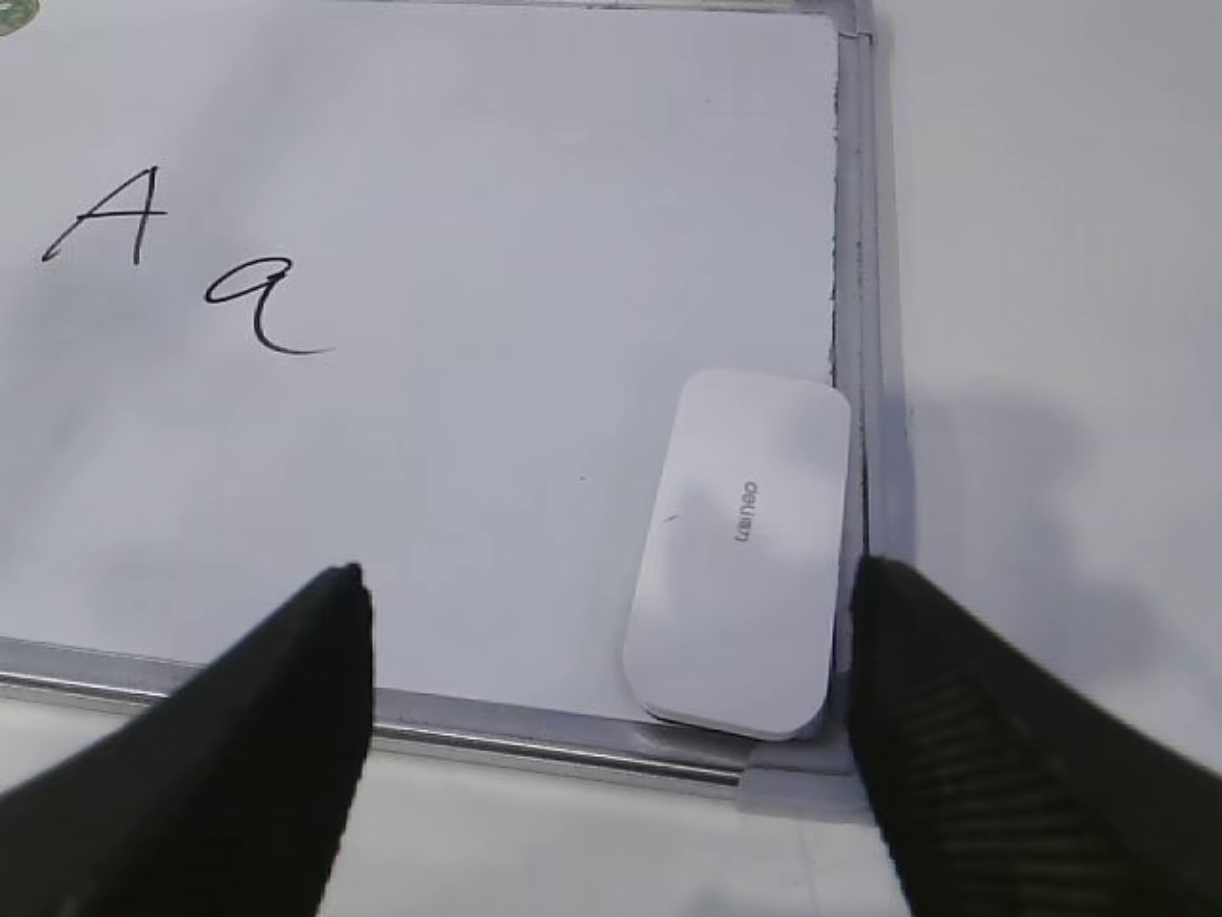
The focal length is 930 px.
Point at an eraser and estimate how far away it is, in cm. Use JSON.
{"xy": [743, 551], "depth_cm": 30.5}
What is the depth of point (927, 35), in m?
0.523
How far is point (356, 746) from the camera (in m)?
0.113
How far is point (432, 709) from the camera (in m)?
0.308
